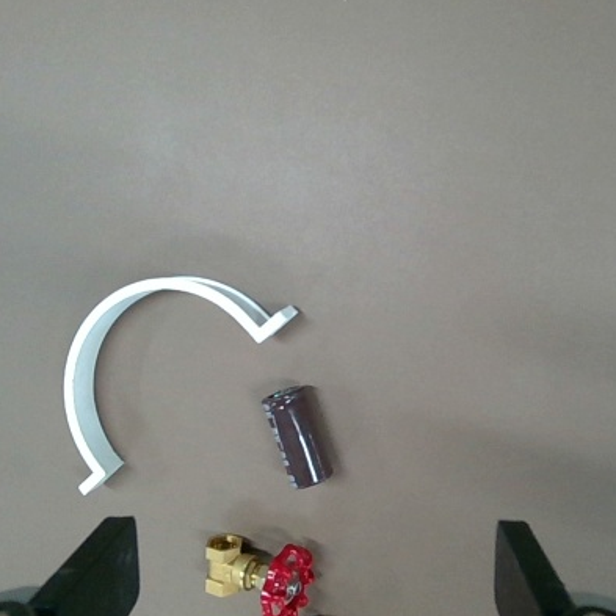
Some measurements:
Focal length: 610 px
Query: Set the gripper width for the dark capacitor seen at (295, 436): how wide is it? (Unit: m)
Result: 0.028 metres.
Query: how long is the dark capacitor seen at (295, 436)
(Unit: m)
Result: 0.064 metres.
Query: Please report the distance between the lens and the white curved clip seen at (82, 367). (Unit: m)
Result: 0.422 metres.
